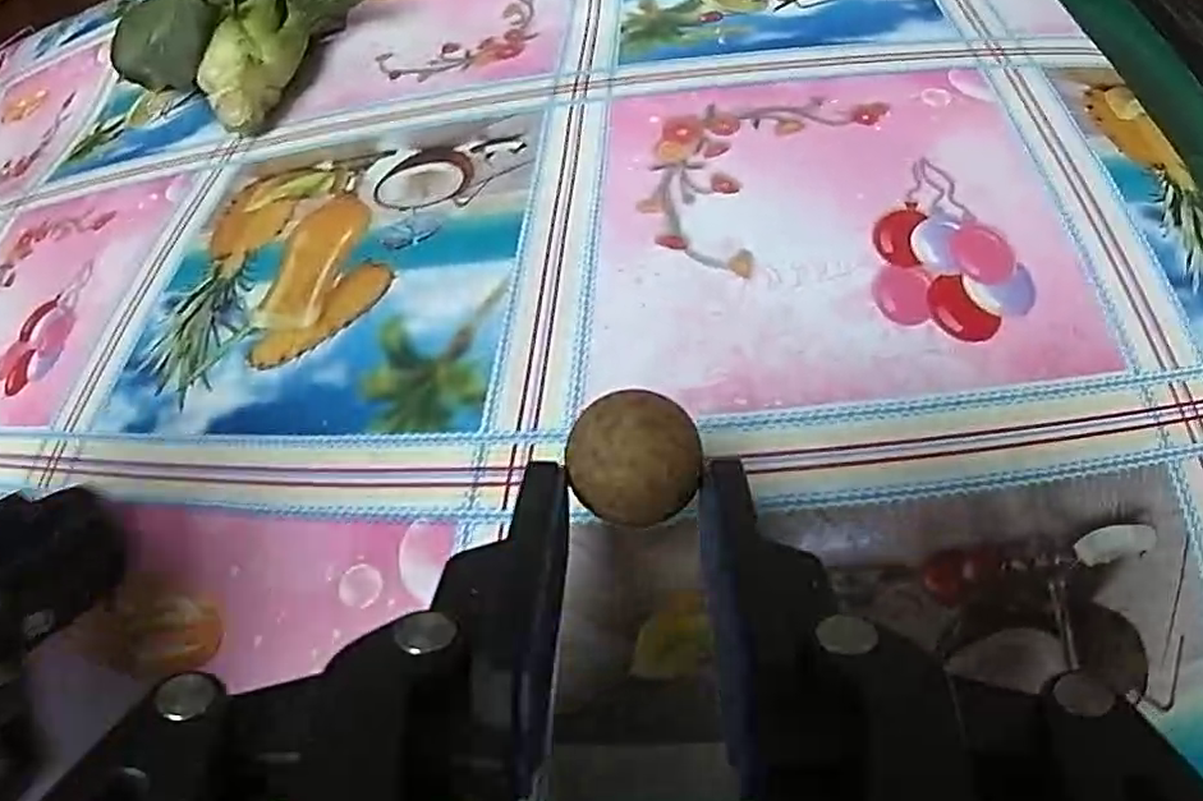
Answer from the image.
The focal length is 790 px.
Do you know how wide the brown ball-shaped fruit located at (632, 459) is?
2.0 centimeters
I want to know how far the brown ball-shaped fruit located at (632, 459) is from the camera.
10.9 centimeters
